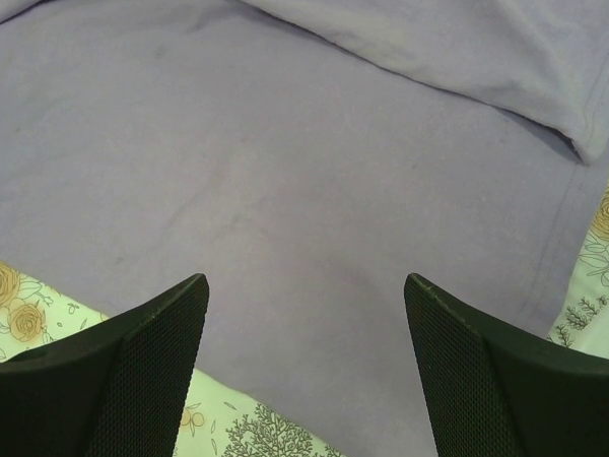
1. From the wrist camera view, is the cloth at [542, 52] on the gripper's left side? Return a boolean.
False
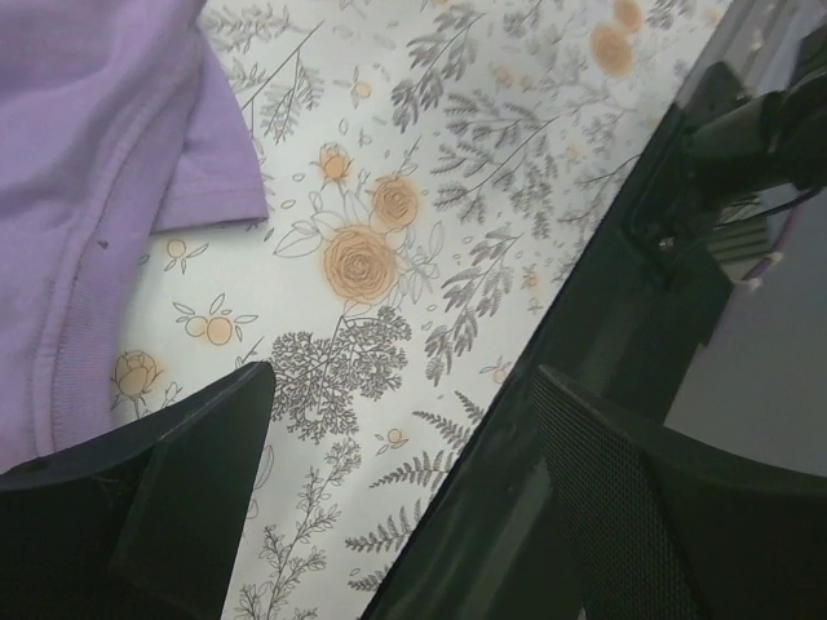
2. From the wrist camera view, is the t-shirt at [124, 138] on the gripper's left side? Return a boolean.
True
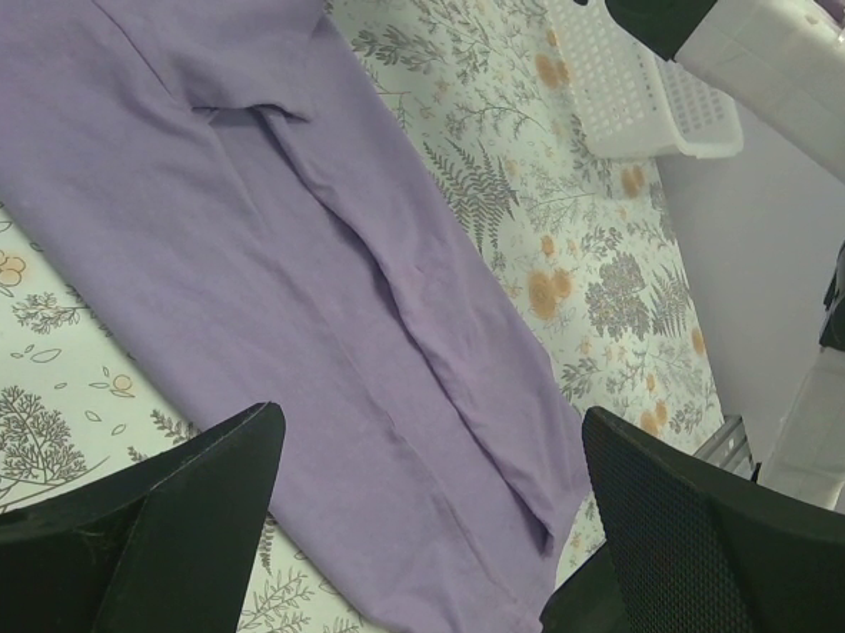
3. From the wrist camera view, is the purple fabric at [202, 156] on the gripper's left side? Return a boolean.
True
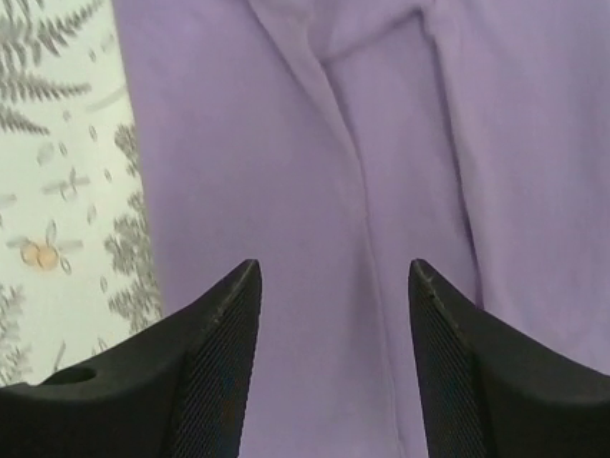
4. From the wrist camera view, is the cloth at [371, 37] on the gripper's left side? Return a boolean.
False
